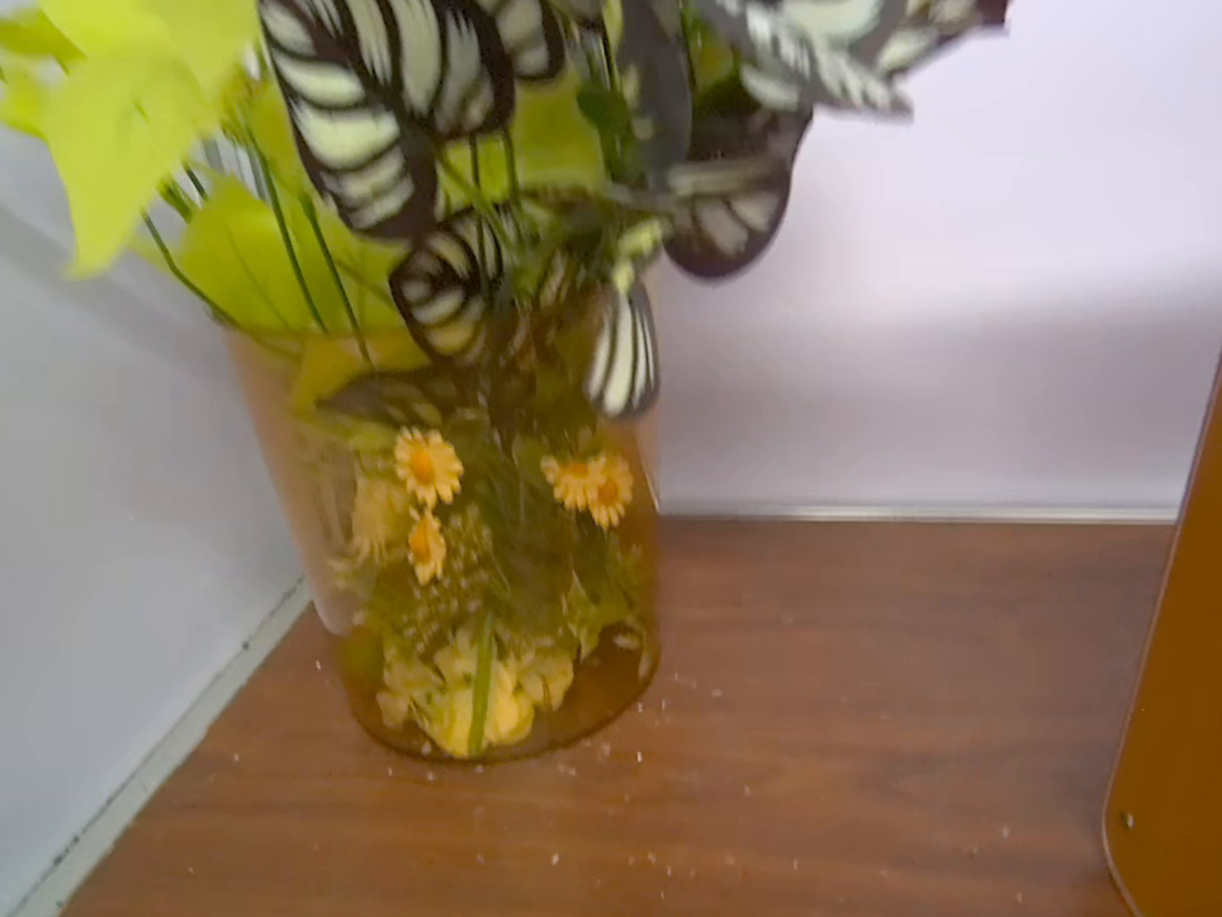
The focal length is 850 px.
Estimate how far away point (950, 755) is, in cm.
33.1
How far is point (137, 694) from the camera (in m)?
0.376
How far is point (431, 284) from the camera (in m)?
0.264
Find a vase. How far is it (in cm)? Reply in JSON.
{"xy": [468, 497], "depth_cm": 30.6}
